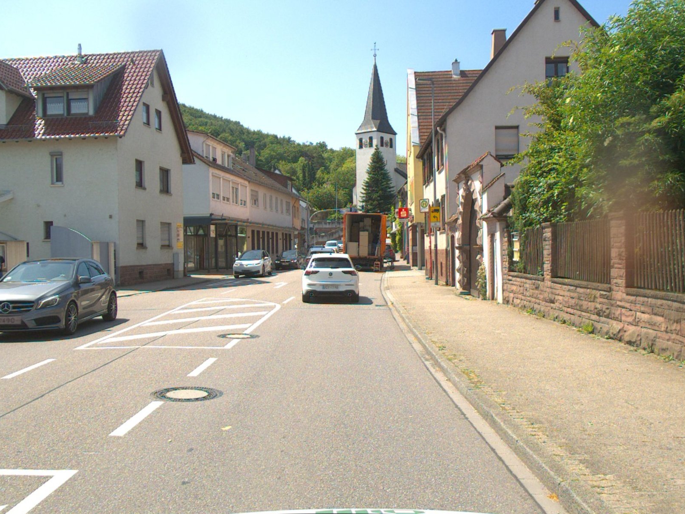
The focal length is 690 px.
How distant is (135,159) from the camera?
113ft

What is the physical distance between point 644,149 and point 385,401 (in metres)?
6.34

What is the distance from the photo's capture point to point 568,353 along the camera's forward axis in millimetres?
9578

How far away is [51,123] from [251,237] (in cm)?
2611

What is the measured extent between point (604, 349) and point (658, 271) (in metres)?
1.25

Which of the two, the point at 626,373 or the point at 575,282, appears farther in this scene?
the point at 575,282

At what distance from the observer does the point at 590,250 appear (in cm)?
1207

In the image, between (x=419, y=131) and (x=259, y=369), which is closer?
(x=259, y=369)

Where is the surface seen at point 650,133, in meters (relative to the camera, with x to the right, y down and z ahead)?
(4.73, -1.80, 10.66)

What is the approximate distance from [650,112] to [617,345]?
3475 millimetres

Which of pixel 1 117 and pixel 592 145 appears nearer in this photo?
pixel 592 145

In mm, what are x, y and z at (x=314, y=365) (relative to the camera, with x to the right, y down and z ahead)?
(-392, 1424, 9516)

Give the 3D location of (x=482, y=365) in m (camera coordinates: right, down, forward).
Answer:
(1.80, 1.33, 8.95)

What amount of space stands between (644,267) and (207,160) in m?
42.2

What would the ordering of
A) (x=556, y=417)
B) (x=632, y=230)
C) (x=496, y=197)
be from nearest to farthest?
1. (x=556, y=417)
2. (x=632, y=230)
3. (x=496, y=197)

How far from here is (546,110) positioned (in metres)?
15.7

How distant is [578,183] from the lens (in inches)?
532

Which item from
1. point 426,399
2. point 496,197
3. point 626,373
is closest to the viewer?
point 426,399

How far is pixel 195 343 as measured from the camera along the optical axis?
11584 mm

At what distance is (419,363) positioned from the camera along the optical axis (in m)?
9.77

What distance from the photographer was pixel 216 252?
5362 cm

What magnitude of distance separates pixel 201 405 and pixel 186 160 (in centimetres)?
3639

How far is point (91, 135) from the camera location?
3208 centimetres
